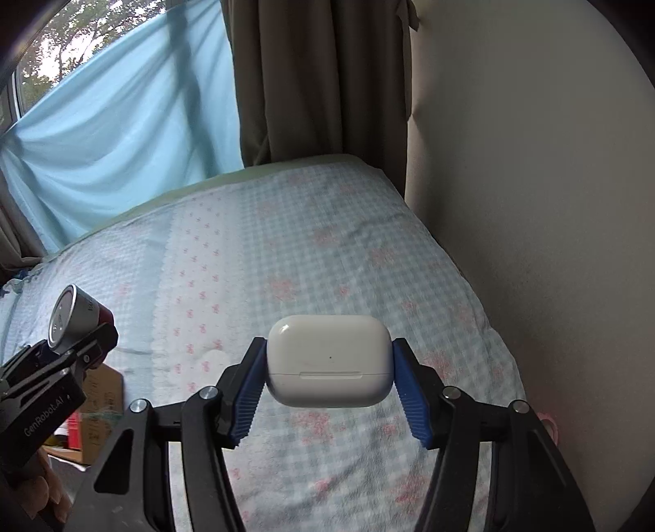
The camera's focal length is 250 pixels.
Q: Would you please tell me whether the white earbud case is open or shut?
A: Shut
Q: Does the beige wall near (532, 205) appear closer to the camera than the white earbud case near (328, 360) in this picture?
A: no
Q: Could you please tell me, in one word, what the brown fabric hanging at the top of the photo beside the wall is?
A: Curtain
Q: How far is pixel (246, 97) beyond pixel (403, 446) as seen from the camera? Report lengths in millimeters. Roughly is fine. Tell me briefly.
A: Looks like 273 mm.
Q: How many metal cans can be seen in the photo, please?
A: Just one
